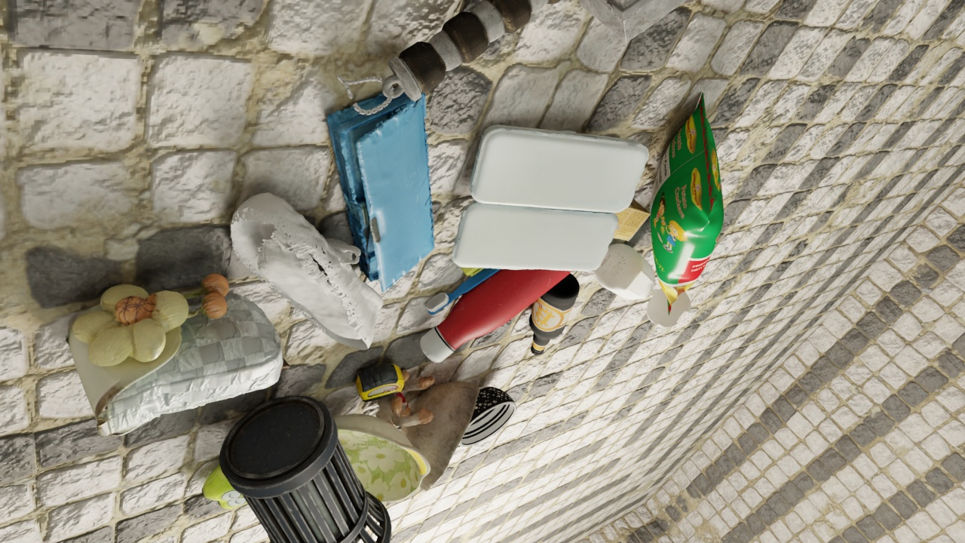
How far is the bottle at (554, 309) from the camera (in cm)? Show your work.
Edges: (570, 273), (536, 355)
Real size ≈ 14.0 cm
Size in pixels = √((570 − 536)² + (355 − 273)²) = 89 px
Focal length ≈ 690 px
Depth = focal length × real size / size in pixels = 690 × 14.0 / 89 = 108.5 cm
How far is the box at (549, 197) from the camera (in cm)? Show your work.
Edges: (471, 180), (640, 180)
Real size ≈ 19.7 cm
Size in pixels = 640 − 471 = 169 px
Depth = focal length × real size / size in pixels = 690 × 19.7 / 169 = 80.4 cm
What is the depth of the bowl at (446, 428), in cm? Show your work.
Edges: (471, 382), (422, 488)
Real size ≈ 18.3 cm
Size in pixels = √((471 − 422)² + (488 − 382)²) = 117 px
Depth = focal length × real size / size in pixels = 690 × 18.3 / 117 = 107.9 cm
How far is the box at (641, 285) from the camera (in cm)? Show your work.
Edges: (604, 256), (678, 319)
Real size ≈ 15.5 cm
Size in pixels = √((678 − 604)² + (319 − 256)²) = 97 px
Depth = focal length × real size / size in pixels = 690 × 15.5 / 97 = 110.3 cm
